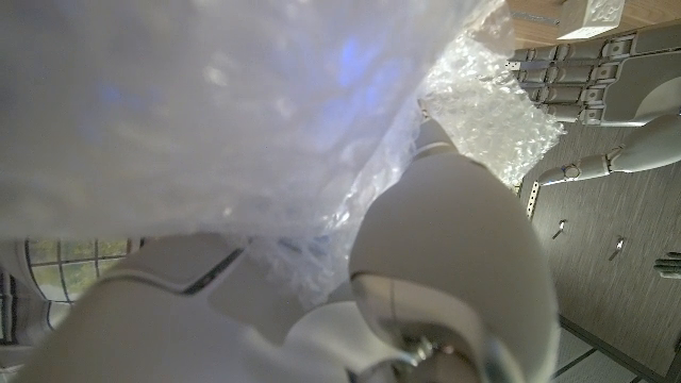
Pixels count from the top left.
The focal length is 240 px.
What's the depth to the spot at (603, 256) in centimetres? Leave out the unit.
Answer:
159.2
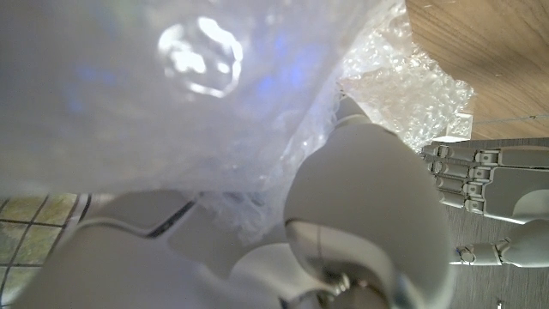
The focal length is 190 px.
What's the depth to the spot at (492, 295) in centimetres? Leave out the unit.
Answer:
144.0
